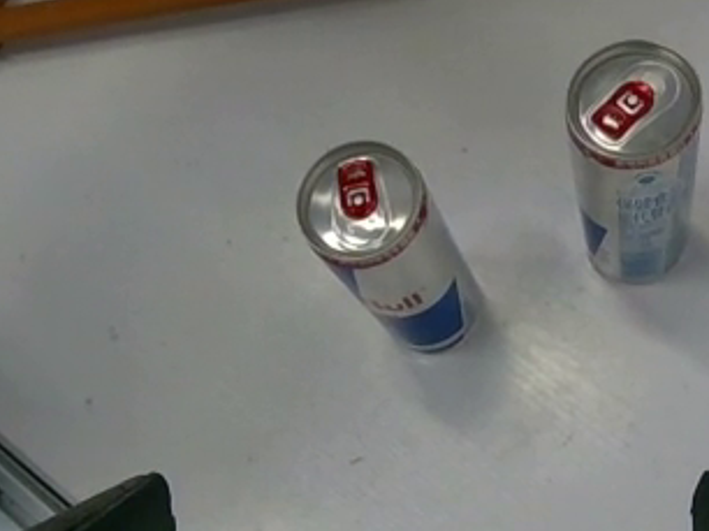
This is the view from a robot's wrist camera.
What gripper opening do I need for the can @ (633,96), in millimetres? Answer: 49 mm
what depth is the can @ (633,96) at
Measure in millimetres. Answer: 346 mm
